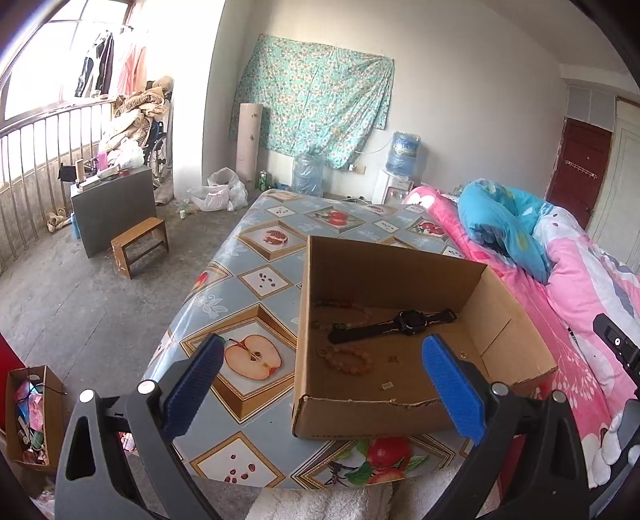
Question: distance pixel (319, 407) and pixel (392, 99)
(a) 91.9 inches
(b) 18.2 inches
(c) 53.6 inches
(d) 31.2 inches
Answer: a

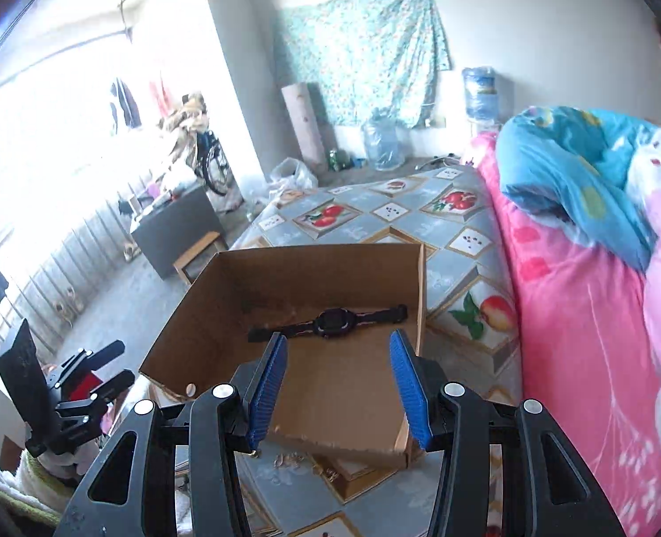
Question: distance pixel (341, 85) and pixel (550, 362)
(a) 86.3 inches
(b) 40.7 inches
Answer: a

